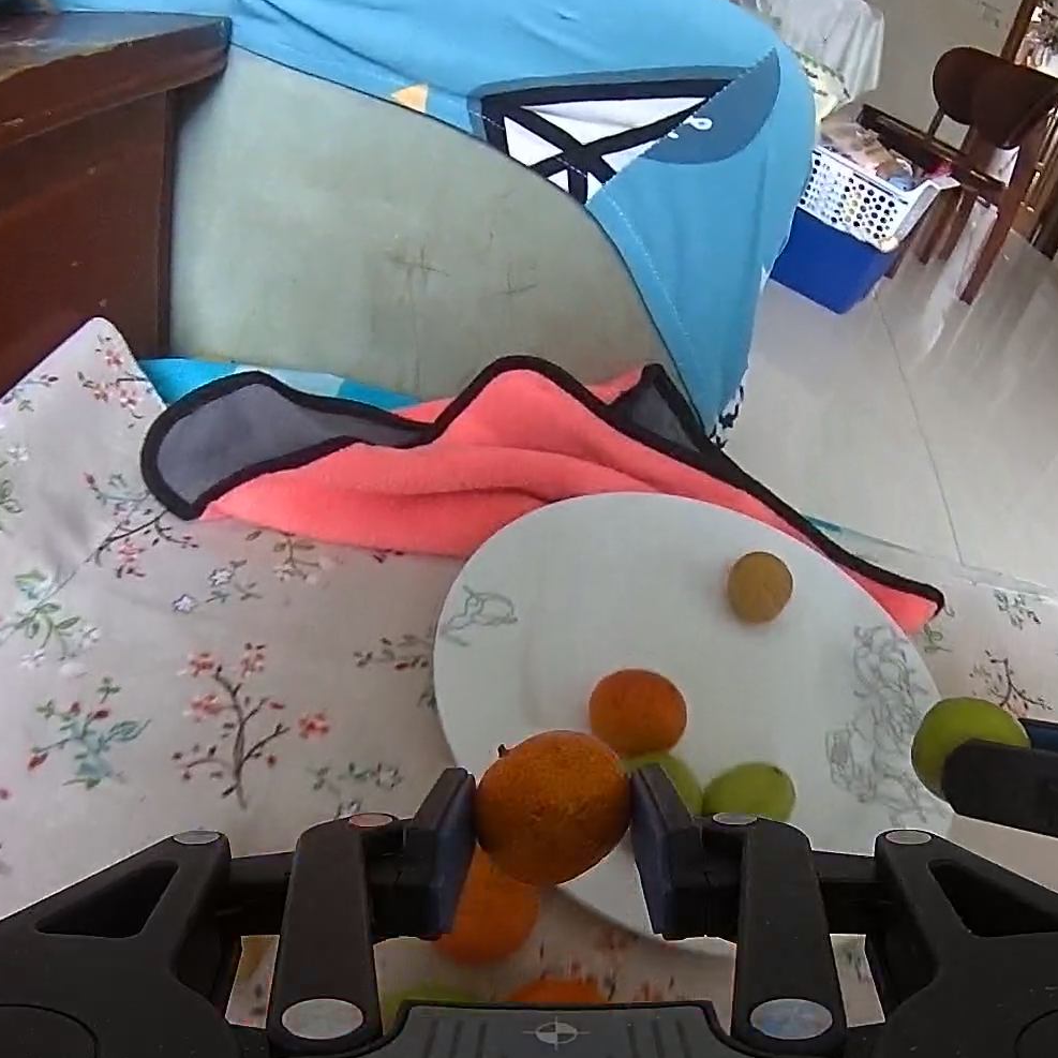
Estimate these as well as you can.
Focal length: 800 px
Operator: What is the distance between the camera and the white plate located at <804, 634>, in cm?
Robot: The camera is 33 cm from the white plate located at <804, 634>.
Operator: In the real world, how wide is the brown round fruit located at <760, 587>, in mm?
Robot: Roughly 28 mm.
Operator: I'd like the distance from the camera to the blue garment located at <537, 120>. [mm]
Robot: 313 mm from the camera.
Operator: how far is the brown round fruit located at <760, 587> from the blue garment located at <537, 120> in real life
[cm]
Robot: The distance is about 23 cm.
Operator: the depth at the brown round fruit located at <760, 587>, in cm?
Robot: 32 cm, roughly.
